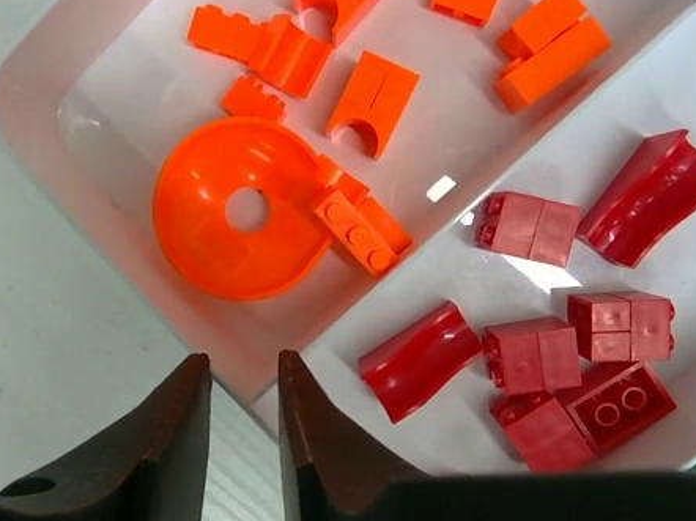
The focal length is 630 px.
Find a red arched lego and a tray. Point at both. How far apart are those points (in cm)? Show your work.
Red arched lego: pixel (666, 180), depth: about 15.8 cm
Tray: pixel (103, 85), depth: about 17.7 cm
Gap in the image plane: about 15.3 cm
Depth gap = 17.7 - 15.8 = 1.9 cm
Total distance = sqrt(gap in the image plane^2 + depth gap^2) = sqrt(15.3^2 + 1.9^2) = 15.4 cm
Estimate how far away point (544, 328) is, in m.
0.166
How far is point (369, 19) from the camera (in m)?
0.169
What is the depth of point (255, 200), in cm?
17.0
